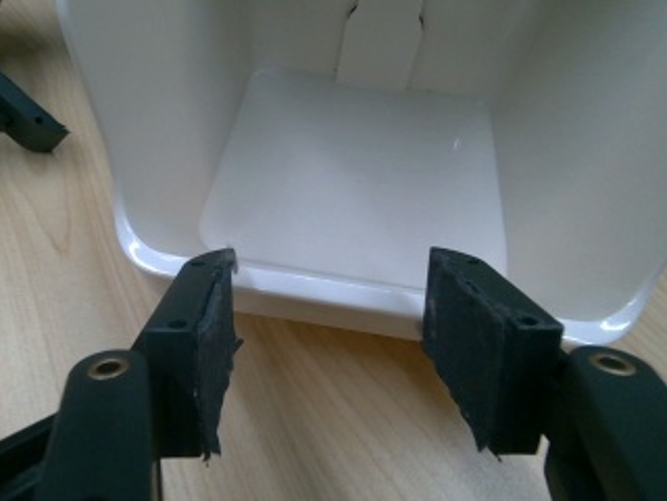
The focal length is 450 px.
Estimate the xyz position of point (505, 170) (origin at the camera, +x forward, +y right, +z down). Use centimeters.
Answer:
(21.6, 7.8, -3.7)

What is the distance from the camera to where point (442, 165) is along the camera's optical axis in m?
0.221

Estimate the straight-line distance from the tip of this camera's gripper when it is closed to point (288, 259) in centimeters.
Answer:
7.0

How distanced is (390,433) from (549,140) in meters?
0.127

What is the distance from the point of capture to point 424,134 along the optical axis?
0.759ft

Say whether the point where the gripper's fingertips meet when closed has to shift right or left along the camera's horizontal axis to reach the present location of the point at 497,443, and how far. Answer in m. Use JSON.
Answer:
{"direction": "right", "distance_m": 0.028}

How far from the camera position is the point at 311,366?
0.521 ft

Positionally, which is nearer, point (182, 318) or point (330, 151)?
point (182, 318)

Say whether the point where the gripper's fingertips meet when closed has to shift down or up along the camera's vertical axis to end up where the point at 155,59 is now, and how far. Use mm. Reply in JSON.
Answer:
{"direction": "up", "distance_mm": 66}

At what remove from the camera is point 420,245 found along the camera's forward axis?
0.193m

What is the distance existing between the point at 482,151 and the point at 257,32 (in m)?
0.129

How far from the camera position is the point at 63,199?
0.610ft

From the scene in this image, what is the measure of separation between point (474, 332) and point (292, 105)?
182mm

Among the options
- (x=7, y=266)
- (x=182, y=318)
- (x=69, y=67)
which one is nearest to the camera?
(x=182, y=318)

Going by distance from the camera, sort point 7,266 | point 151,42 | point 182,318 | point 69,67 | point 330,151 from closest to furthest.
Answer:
point 182,318, point 151,42, point 7,266, point 330,151, point 69,67

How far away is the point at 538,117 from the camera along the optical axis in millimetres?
198

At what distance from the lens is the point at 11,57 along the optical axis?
23.9cm

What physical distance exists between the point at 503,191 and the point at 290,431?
0.464 ft

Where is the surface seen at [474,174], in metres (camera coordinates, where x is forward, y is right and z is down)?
(0.220, 0.066, -0.036)

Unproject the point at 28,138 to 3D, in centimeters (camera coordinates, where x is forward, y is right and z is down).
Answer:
(18.6, -13.4, -4.9)

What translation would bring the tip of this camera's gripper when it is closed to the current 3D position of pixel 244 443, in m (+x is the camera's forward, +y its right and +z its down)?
(0.028, -0.026, 0.054)

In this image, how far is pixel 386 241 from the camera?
0.192 m

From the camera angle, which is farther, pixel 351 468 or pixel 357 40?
pixel 357 40

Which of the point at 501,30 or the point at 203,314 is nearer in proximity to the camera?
the point at 203,314

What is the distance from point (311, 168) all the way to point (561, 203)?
0.102 metres

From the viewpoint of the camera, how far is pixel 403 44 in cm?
23.0

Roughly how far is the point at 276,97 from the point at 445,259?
0.171m
